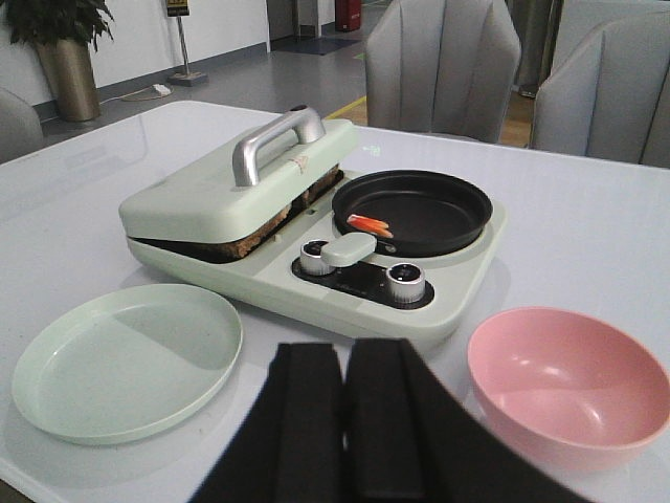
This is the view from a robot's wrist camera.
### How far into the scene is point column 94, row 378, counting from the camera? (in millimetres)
435

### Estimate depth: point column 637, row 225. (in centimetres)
64.0

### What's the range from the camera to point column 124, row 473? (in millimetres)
359

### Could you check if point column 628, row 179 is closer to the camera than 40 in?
Yes

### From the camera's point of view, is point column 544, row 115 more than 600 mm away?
Yes

